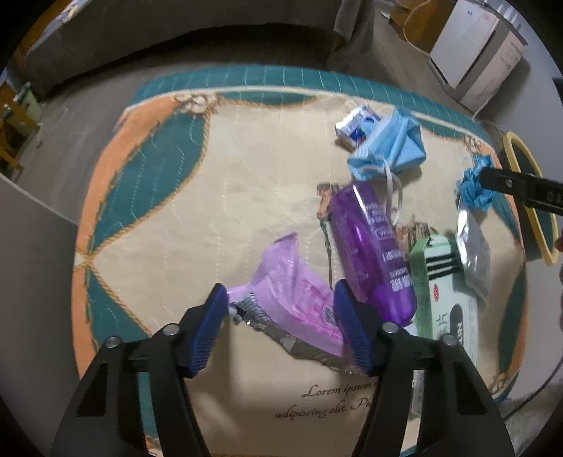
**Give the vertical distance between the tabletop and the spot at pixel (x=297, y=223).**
Around 0.0 inches.

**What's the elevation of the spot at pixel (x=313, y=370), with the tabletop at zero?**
Around 0.0 inches.

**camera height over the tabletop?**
Around 5.2 inches.

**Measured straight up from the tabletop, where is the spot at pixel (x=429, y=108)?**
Around 0.7 inches.

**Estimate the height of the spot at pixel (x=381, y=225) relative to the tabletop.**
Around 1.2 inches.

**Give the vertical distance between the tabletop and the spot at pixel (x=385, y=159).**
Around 1.3 inches.

